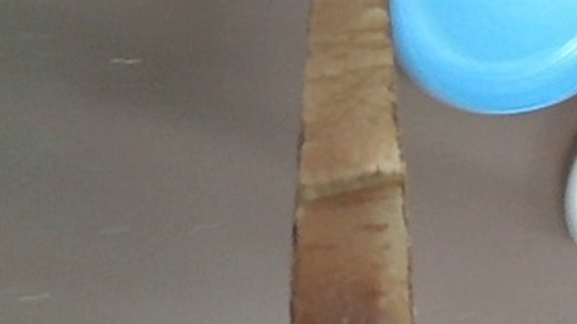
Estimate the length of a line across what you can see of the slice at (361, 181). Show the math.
Physical size ≈ 1.7 cm
Edge pixels: (297, 181), (404, 181)
Apparent size = 404 - 297 = 107 px
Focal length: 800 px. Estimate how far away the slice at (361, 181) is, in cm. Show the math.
Depth = focal length × physical size / apparent size = 800 × 1.7 / 107 = 12.7 cm
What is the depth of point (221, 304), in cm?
61.8
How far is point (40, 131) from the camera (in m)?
0.508
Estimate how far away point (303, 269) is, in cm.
12.1
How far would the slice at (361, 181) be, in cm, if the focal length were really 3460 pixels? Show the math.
Depth = focal length × physical size / apparent size = 3460 × 1.7 / 107 = 55.0 cm
